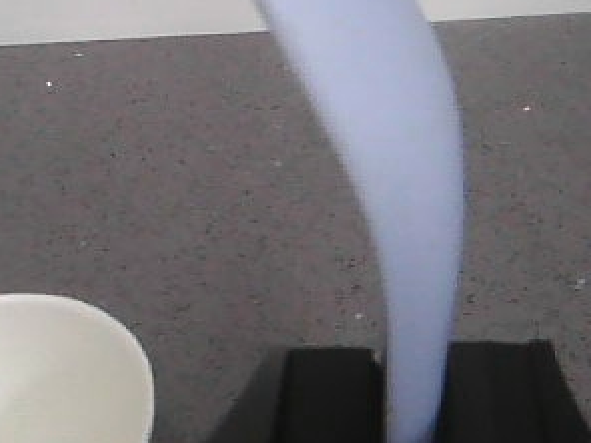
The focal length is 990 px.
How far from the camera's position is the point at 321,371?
0.352ft

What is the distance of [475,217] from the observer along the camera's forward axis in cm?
50.3

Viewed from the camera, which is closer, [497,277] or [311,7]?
[311,7]

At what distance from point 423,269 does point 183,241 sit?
414mm

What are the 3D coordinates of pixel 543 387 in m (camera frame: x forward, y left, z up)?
(0.099, -0.025, -0.017)

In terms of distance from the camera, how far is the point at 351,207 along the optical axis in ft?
1.690

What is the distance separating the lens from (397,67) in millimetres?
93

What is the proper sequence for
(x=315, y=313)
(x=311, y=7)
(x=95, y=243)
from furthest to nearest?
(x=95, y=243), (x=315, y=313), (x=311, y=7)

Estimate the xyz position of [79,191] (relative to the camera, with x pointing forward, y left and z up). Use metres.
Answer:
(0.536, 0.112, 0.016)

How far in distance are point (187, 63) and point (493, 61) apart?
0.197 metres

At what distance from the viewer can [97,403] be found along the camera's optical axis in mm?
273

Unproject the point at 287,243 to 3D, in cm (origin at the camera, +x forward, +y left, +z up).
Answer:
(49.6, 0.4, -1.1)

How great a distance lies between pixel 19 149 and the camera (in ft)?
1.865

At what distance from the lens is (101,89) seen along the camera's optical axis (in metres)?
0.616

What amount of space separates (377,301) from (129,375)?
20.9 centimetres

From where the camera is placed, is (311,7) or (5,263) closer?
(311,7)

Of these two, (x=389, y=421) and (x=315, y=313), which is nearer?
(x=389, y=421)

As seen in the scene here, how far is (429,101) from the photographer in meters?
0.094

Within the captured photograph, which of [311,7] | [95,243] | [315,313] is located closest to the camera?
[311,7]

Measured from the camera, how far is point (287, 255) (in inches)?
19.27

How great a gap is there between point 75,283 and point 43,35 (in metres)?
0.241

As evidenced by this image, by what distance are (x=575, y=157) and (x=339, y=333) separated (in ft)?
0.619

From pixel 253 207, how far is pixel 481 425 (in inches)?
16.84
